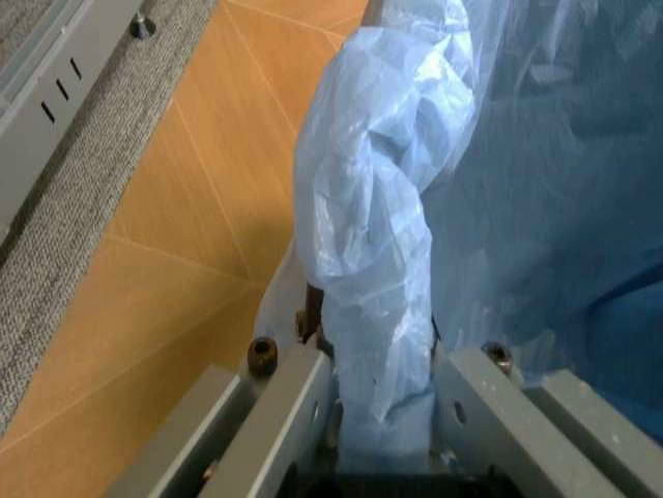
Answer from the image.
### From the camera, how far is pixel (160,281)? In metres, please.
0.415 metres

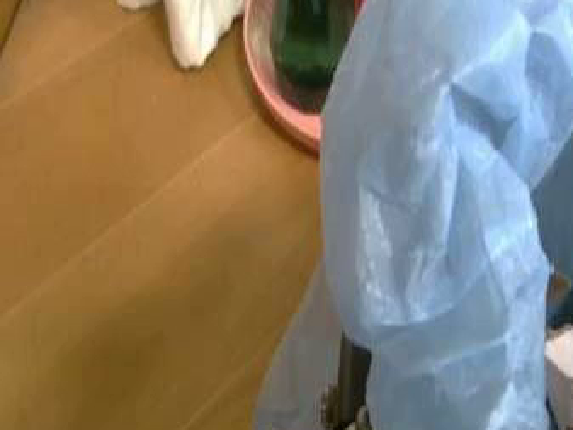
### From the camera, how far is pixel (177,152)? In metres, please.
0.514 metres

